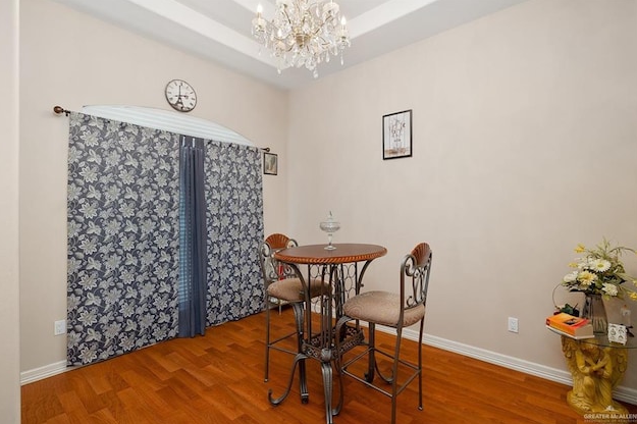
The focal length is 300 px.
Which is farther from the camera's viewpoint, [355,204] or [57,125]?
[355,204]

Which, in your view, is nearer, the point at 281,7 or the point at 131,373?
the point at 281,7

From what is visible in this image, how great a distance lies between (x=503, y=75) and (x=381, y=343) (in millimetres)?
2511

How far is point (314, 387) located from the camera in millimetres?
2128

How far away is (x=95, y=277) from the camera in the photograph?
2.46m

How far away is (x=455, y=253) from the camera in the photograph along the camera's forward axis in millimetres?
2714

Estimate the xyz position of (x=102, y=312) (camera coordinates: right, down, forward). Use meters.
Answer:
(-1.78, 0.83, 2.48)

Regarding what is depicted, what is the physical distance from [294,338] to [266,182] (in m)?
1.88

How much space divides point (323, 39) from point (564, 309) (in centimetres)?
247

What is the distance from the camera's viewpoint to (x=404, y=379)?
87.4 inches

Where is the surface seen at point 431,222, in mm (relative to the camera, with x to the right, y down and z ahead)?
(1053, 100, 2843)

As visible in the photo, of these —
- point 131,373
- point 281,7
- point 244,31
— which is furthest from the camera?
point 244,31

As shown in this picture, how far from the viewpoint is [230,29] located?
3.00 m

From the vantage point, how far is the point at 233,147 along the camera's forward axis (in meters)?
3.39

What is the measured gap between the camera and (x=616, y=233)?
2030 millimetres

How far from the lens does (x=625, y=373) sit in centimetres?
200

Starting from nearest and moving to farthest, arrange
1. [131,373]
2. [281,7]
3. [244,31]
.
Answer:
[281,7], [131,373], [244,31]

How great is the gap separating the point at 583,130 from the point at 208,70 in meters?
3.38

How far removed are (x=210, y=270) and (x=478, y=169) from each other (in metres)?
2.74

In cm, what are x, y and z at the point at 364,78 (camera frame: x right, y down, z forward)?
(50, -144, 331)

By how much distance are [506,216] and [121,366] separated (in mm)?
3300

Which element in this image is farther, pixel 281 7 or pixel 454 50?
pixel 454 50

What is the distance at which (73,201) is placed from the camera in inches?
92.8
